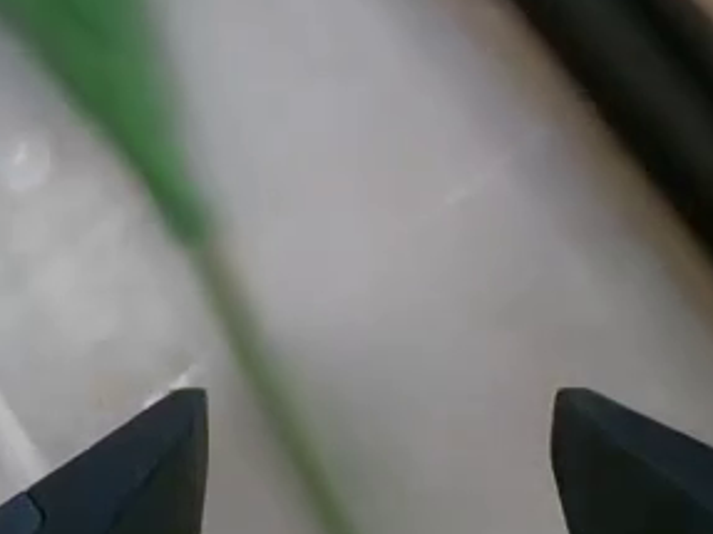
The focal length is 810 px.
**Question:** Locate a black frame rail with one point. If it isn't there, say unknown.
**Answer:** (701, 177)

